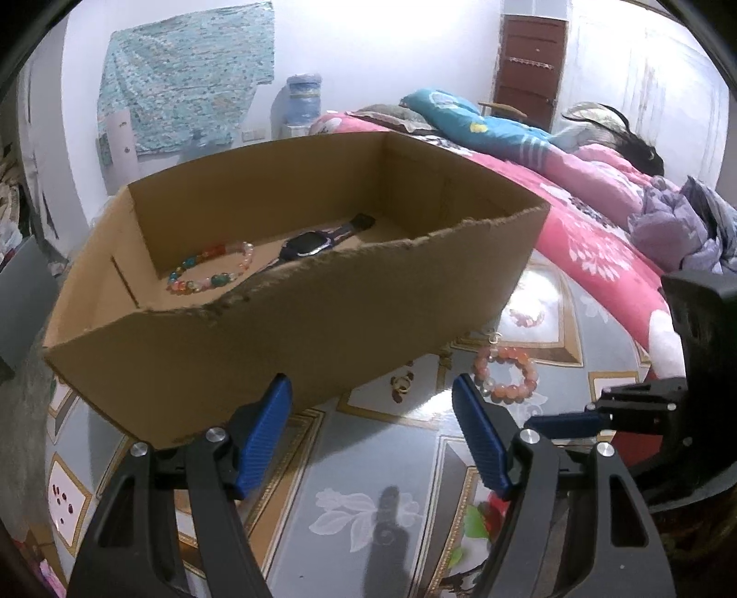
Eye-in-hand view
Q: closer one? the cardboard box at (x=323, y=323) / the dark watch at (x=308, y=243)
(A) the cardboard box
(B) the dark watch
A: A
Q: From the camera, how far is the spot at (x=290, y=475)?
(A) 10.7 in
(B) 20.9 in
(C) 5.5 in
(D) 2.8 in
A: C
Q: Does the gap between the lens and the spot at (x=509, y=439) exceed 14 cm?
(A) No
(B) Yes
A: A
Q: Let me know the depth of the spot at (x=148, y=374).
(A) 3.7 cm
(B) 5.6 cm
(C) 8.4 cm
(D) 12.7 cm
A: C
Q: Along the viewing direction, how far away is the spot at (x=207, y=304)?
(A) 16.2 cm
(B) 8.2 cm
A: B
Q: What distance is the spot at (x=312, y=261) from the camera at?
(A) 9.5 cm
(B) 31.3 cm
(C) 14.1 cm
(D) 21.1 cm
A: A
